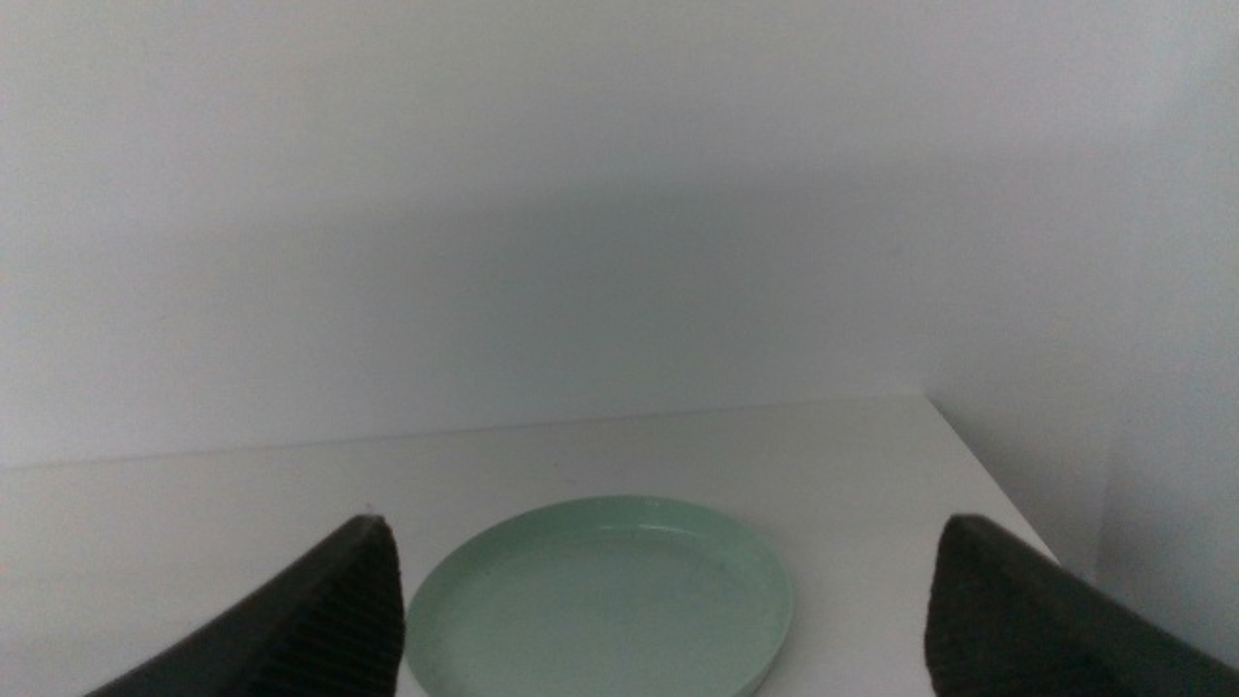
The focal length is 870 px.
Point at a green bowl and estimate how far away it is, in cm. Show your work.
Pixel: (612, 597)
Opposite edges: (415, 596), (790, 596)
Apparent size = 790 − 415 = 375 px
True size ≈ 19.2 cm
Distance = focal length × true size / apparent size = 870 × 19.2 / 375 = 44.5 cm
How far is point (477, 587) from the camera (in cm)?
47.0
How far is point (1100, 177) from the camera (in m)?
0.610
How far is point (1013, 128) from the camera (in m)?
0.599
